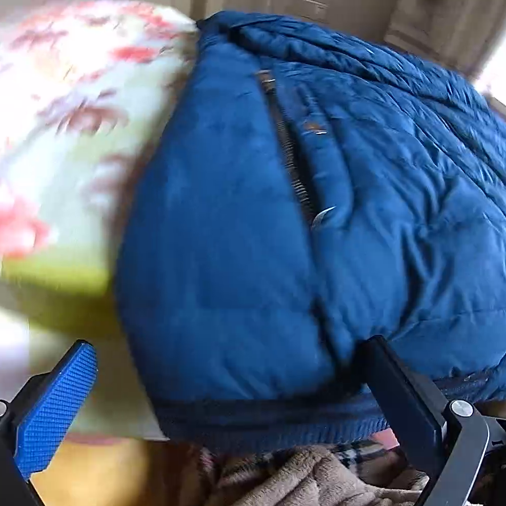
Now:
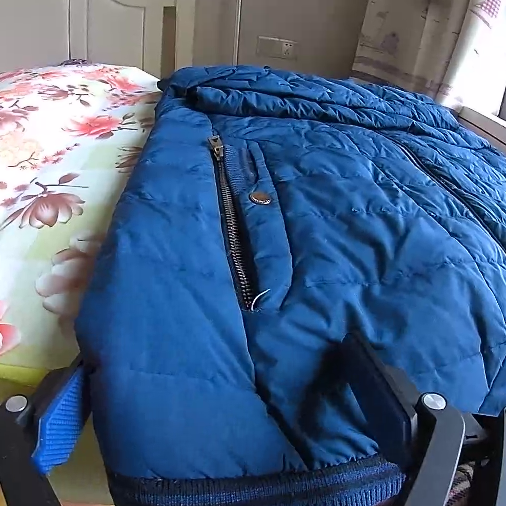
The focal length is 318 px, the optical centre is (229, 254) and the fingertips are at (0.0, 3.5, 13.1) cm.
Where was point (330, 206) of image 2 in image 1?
[381, 148]
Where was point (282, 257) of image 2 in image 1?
[343, 180]
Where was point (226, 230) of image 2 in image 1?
[282, 151]
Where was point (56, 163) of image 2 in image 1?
[93, 82]
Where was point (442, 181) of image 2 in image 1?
[475, 152]
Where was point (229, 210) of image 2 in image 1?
[284, 135]
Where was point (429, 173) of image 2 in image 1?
[464, 142]
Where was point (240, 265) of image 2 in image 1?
[300, 183]
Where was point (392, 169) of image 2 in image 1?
[431, 131]
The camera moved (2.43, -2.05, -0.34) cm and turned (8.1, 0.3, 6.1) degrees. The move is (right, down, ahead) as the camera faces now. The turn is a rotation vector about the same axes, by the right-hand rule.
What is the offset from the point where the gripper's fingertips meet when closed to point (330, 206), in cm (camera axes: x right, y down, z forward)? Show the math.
Same point in image 1: (381, 148)
Lens distortion: too large to triangulate
Depth by eye ≈ 17.9 cm
Right of the camera ≈ 5.9 cm
Down from the camera ≈ -2.8 cm
Offset = (right, down, depth) − fingertips = (5.9, -2.8, 17.9) − (0.0, 3.5, 13.1) = (5.9, -6.3, 4.8) cm
Between the fingers? no
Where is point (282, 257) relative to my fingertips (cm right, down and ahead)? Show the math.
Same point in image 1: (343, 180)
Lens distortion: too large to triangulate
Depth by eye ≈ 14.6 cm
Right of the camera = (x − centre x) × depth / focal length = (282 − 229) × 14.6 / 318 = 2.4 cm
Down from the camera = (y − centre y) × depth / focal length = (257 − 254) × 14.6 / 318 = 0.1 cm
Offset = (right, down, depth) − fingertips = (2.4, 0.1, 14.6) − (0.0, 3.5, 13.1) = (2.4, -3.4, 1.5) cm
Between the fingers? no
